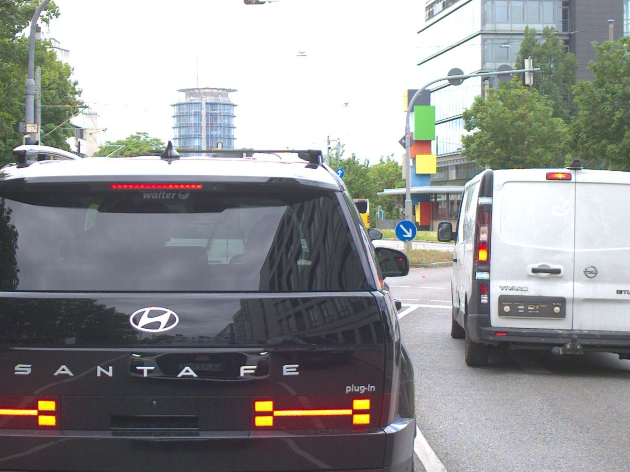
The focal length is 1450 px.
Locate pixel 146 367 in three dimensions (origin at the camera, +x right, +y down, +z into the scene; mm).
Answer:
(-548, 426, 4714)

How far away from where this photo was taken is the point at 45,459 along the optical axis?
4902mm

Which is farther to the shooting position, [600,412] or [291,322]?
[600,412]

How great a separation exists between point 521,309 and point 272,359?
8836 millimetres

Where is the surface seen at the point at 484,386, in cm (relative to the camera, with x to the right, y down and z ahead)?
(149, 132, 1282)

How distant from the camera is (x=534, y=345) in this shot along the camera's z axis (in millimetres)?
13342

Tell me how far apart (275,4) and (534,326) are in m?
15.7

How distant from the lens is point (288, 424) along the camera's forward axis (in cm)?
504

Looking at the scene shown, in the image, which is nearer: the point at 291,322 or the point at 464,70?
the point at 291,322

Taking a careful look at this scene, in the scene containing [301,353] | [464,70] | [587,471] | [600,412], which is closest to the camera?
[301,353]

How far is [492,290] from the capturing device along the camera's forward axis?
13.4 m

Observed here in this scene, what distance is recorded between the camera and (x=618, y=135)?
6664cm

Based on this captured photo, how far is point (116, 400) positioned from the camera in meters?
4.87

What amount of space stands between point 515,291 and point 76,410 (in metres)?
8.94

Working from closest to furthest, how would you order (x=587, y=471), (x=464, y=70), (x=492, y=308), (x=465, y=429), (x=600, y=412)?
(x=587, y=471)
(x=465, y=429)
(x=600, y=412)
(x=492, y=308)
(x=464, y=70)

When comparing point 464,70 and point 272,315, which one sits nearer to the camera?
point 272,315

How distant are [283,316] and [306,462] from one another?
1.70 ft

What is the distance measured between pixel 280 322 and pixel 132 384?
559mm

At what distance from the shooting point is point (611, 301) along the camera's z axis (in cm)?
1339

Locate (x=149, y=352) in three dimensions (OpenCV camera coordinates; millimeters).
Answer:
(-546, 381, 4783)

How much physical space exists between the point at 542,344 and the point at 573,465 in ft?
14.6

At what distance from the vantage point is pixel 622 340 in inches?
522

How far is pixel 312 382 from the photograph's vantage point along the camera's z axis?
4.90 meters
